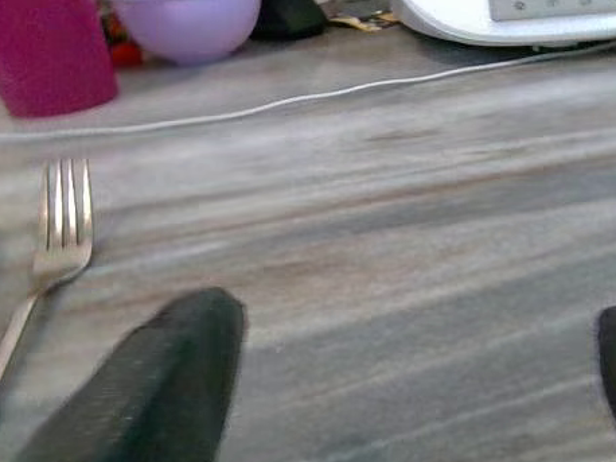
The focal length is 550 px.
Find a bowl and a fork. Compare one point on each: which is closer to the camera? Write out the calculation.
Bowl: pixel (190, 19), depth ≈ 46.9 cm
Fork: pixel (65, 228), depth ≈ 23.3 cm
Compare the depths: 23.3 < 46.9
Closer to the camera: fork
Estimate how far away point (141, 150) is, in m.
0.334
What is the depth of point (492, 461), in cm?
13.9
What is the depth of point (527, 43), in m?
0.425
